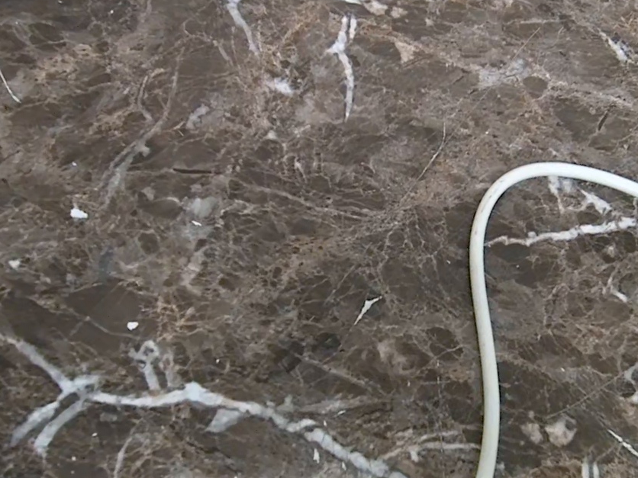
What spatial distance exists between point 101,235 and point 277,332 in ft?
0.292

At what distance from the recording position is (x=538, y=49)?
0.326 meters

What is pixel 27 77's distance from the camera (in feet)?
0.950

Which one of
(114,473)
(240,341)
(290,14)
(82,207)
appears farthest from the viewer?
(290,14)

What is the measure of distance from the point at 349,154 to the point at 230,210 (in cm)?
6.8

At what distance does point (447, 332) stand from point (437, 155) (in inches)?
3.83

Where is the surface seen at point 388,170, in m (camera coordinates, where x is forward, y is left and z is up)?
(0.281, -0.040, 0.034)

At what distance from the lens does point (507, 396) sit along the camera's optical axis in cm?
23.2

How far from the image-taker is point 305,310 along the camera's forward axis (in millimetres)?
246

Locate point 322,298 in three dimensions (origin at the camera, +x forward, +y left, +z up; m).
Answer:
(0.249, -0.004, -0.027)

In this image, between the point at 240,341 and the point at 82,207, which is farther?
the point at 82,207

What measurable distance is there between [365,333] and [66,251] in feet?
0.445

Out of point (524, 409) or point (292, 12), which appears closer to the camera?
point (524, 409)

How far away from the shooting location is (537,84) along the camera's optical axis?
31.4 centimetres

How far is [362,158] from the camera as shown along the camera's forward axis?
28.2 centimetres

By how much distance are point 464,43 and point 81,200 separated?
0.231 metres

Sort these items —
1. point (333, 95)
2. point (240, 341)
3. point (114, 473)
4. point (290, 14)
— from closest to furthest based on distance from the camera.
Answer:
point (114, 473) → point (240, 341) → point (333, 95) → point (290, 14)

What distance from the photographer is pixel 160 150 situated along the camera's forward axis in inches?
10.91

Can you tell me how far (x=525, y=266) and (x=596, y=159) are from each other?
0.091 meters

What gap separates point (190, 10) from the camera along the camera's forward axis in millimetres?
316

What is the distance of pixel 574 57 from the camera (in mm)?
326

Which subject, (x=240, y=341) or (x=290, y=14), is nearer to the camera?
(x=240, y=341)

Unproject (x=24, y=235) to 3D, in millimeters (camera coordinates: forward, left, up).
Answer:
(255, 123, 0)
